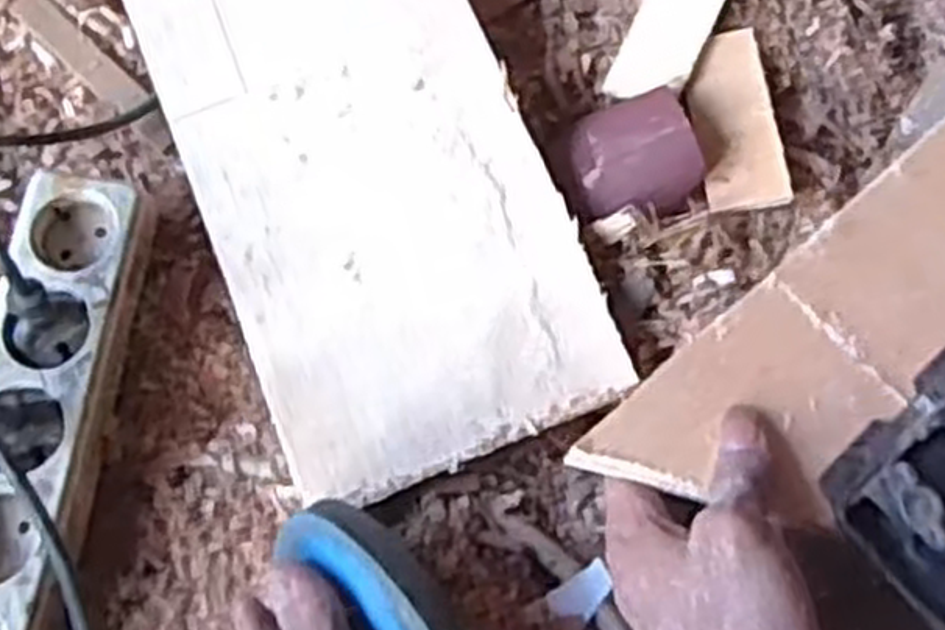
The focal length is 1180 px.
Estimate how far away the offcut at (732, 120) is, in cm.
57.6
